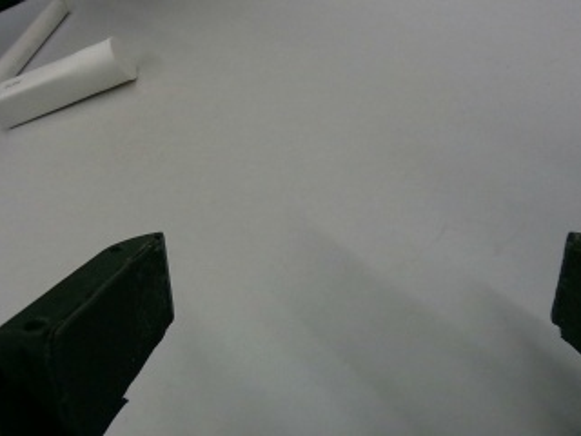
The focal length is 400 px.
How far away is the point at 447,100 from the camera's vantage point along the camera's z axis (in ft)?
0.536

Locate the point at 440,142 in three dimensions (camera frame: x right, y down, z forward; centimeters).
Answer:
(6.0, -3.0, 15.3)

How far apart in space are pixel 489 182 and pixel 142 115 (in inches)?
7.13

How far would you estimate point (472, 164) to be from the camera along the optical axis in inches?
5.65

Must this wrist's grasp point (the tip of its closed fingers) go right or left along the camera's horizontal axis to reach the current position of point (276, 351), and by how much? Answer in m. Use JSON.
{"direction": "left", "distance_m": 0.023}

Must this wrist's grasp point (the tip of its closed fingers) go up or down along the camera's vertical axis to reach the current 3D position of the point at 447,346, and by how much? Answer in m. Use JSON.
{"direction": "down", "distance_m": 0.032}

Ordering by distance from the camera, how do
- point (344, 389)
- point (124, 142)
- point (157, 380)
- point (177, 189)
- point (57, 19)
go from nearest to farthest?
point (344, 389)
point (157, 380)
point (177, 189)
point (124, 142)
point (57, 19)

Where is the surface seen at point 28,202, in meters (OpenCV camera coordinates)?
(-0.133, -0.008, 0.212)

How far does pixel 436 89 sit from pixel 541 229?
7.8cm

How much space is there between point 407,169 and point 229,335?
90 mm

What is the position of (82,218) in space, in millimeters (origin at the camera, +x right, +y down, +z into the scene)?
(-96, 0, 192)

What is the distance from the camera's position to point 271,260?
0.487 feet

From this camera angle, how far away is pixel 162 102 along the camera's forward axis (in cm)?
22.5

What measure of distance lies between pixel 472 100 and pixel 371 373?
0.385 ft

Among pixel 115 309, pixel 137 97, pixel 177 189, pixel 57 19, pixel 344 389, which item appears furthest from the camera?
pixel 57 19

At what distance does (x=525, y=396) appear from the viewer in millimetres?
101

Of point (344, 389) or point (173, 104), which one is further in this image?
point (173, 104)

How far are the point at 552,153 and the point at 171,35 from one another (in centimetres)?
23.5

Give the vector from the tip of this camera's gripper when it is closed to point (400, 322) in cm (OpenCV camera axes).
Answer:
(1.6, 2.6, 1.1)

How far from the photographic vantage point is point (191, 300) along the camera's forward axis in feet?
0.493

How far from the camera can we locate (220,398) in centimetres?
12.7

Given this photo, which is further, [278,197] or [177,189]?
[177,189]

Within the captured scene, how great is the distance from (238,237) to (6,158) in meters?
0.170

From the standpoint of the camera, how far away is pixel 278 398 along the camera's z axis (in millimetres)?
122

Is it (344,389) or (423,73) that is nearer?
(344,389)

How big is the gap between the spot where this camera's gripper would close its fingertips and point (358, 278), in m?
0.027

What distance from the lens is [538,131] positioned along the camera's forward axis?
0.142 metres
